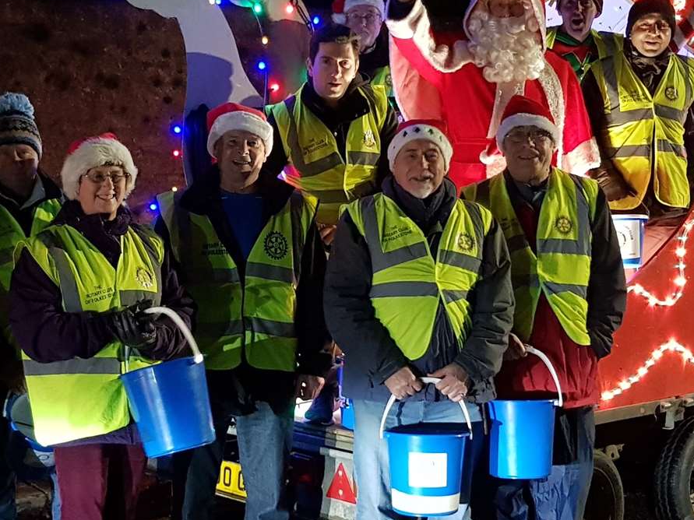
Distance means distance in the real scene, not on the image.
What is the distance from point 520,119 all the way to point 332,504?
188 centimetres

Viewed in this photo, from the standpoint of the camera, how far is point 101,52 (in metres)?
11.1

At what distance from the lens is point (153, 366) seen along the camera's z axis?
4.46 metres

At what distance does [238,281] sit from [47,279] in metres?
0.99

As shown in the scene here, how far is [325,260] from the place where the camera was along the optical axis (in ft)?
17.9

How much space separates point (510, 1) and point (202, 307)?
2311 mm

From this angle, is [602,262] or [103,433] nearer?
[103,433]

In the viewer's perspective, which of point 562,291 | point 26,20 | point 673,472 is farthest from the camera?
point 26,20

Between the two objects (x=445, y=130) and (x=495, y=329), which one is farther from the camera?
(x=445, y=130)

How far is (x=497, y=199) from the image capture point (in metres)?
5.57

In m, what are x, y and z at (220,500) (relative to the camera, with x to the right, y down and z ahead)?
(-0.72, 1.37, 7.02)

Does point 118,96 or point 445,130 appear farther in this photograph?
point 118,96

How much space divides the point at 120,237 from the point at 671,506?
3475 mm

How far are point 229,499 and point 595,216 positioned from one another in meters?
2.16

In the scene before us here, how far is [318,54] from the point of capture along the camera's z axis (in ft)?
19.6

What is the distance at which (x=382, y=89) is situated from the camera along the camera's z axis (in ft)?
21.5

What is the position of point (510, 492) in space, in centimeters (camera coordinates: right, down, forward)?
(73, 104, 562)

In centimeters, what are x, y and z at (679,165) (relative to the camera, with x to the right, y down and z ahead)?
(177, -51, 681)

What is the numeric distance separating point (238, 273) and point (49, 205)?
3.12 feet

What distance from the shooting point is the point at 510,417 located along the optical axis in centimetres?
517

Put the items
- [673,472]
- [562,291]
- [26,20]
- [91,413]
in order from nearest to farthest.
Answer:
[91,413]
[562,291]
[673,472]
[26,20]

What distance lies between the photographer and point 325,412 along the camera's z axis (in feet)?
18.8

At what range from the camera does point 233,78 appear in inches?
268
